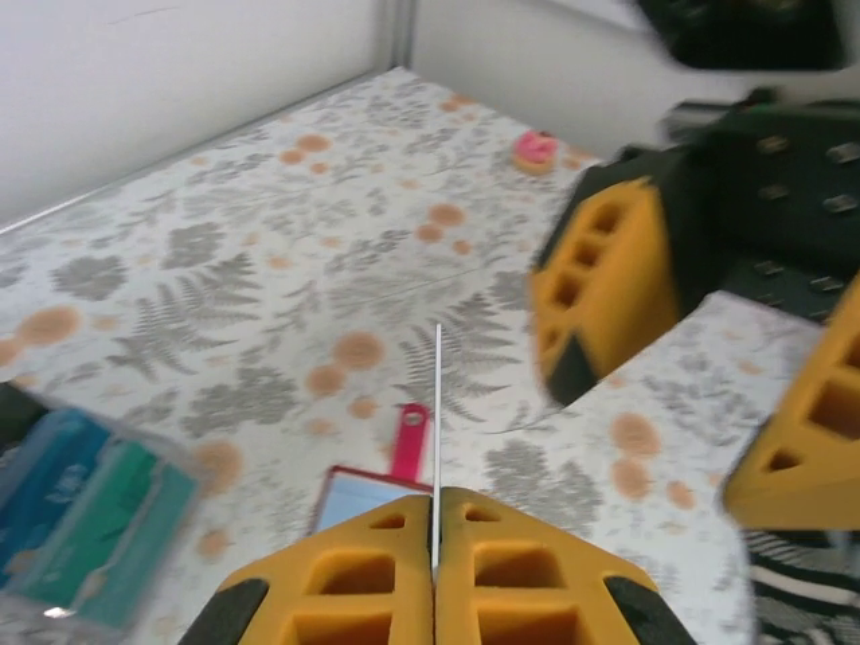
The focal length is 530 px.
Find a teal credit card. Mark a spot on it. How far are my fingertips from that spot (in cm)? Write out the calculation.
Where the fingertips would meet: pixel (435, 519), depth: about 9.3 cm
Teal credit card: pixel (90, 571), depth: about 28.1 cm
Ahead = object depth - fingertip depth = 28.1 - 9.3 = 18.8 cm
Right of the fingertips: about -18.1 cm
Down from the fingertips: about 9.9 cm
Total distance = sqrt(ahead^2 + right^2 + down^2) = sqrt(18.8^2 + (-18.1)^2 + 9.9^2) = 27.9 cm
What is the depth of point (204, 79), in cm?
64.9
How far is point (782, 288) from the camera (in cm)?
16.2
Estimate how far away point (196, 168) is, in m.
0.590
